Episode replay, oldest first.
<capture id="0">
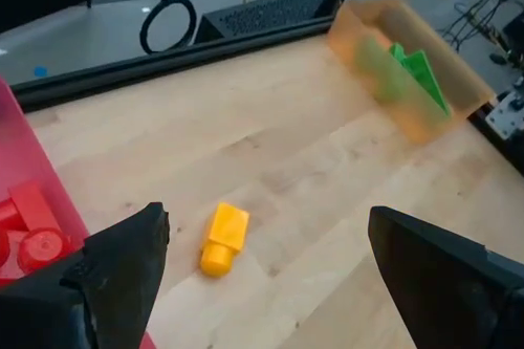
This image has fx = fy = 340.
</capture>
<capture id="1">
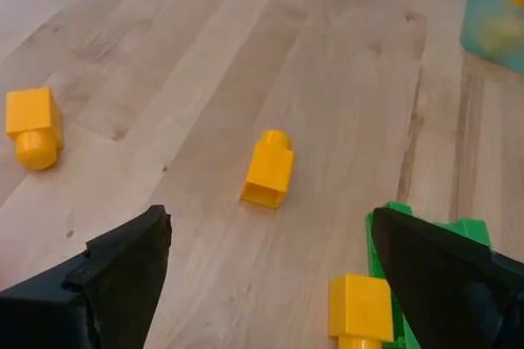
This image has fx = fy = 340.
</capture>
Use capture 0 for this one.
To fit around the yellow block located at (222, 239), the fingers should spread 3.5 cm.
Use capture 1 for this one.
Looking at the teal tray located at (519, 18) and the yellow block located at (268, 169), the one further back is the teal tray.
